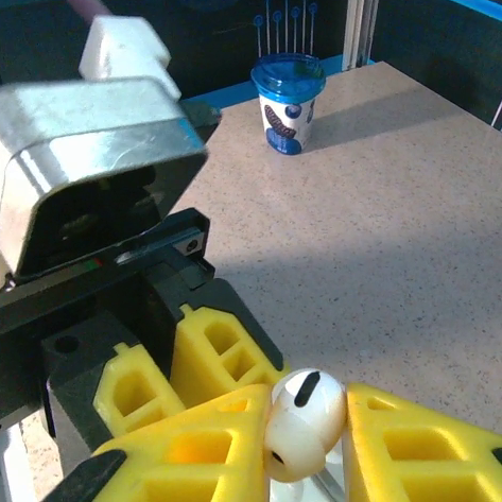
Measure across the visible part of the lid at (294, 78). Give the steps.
Physical size ≈ 9.4 cm
Endpoints: (252, 78), (325, 78)
Size in pixels = 325 - 252 = 73 px
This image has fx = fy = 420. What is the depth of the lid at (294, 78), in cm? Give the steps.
Distance = focal length × physical size / size in pixels = 420 × 9.4 / 73 = 54.1 cm
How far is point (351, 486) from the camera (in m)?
0.073
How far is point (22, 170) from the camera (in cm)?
7.2
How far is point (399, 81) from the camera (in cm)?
74.3
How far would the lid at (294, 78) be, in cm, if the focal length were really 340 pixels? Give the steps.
Distance = focal length × physical size / size in pixels = 340 × 9.4 / 73 = 43.8 cm
